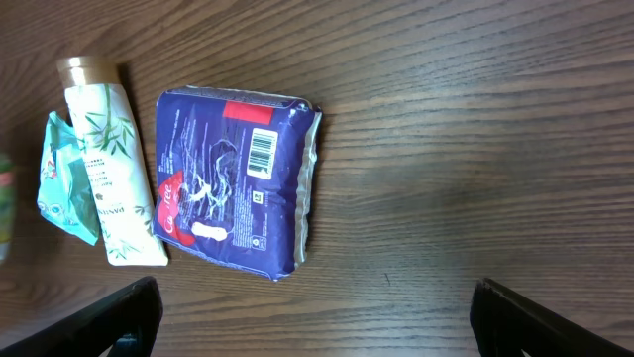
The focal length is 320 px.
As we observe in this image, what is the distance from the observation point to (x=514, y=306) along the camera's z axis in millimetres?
74

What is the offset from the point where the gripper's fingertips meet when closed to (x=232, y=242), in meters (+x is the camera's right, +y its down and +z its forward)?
(-0.060, 0.014, 0.143)

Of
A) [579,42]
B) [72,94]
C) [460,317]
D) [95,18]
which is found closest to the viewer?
[579,42]

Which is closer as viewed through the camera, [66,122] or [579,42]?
[579,42]

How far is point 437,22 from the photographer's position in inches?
8.79

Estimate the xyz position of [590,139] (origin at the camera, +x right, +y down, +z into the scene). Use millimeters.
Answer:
(175, -24, 201)

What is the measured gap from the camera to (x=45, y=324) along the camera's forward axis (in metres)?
0.443

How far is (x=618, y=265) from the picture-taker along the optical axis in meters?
0.204

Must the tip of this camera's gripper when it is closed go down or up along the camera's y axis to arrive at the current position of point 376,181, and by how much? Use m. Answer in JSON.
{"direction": "up", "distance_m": 0.031}

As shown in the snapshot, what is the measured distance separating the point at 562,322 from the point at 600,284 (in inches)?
7.95

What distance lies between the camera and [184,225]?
0.815ft

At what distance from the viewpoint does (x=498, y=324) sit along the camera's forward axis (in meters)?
0.081

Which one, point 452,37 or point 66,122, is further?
point 66,122

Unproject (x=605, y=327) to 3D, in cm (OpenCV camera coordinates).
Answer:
(19.3, 10.0, 21.1)

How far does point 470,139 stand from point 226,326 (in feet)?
0.939

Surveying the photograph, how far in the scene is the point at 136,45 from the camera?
32.2cm

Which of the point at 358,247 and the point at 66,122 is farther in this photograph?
the point at 66,122

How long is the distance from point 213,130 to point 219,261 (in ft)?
0.328

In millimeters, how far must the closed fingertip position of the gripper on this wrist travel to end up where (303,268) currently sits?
197

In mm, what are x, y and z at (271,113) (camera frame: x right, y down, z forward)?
(-29, -43, 218)

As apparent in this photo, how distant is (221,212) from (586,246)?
0.819ft

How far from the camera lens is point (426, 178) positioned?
23.9 cm

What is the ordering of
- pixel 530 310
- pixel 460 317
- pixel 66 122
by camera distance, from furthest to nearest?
1. pixel 66 122
2. pixel 460 317
3. pixel 530 310

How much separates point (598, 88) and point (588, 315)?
14.8 cm

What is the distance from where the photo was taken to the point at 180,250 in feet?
1.098

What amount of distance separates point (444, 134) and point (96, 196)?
12.95 inches

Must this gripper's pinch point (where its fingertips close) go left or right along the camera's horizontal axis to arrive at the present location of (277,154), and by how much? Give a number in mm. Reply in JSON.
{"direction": "left", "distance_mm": 24}
